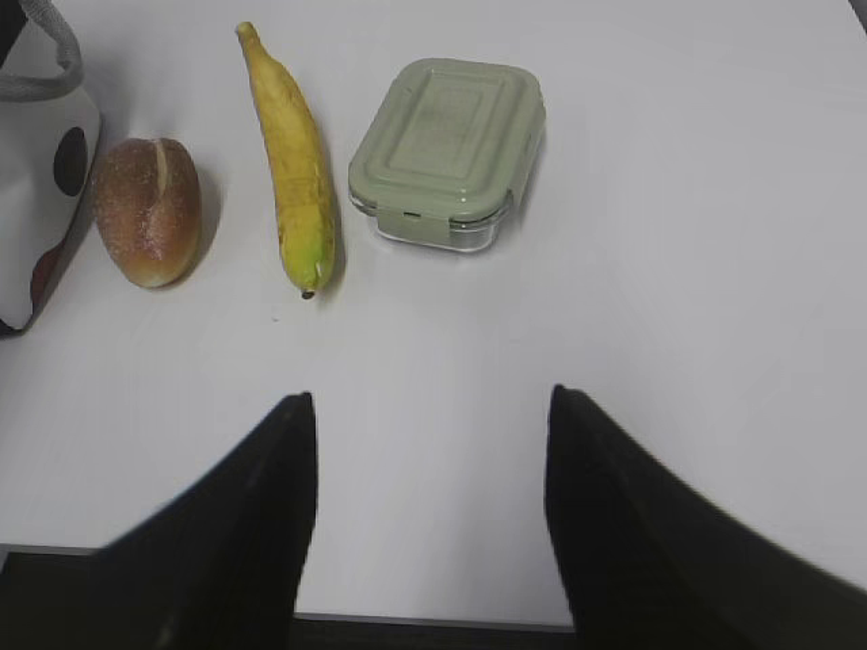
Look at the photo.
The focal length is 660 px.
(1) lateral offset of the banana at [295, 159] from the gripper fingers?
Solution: Left: 8.6 cm
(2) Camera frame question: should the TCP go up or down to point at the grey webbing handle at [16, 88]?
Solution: Up
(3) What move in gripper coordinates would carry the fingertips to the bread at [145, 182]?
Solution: Left: 17.3 cm, down: 3.3 cm and forward: 31.8 cm
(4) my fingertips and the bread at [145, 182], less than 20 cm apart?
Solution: No
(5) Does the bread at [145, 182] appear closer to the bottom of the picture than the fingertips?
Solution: No
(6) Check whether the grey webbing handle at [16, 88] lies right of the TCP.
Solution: No
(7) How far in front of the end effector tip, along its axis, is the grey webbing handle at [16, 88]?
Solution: 30.8 cm
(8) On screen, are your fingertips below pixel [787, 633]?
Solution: No
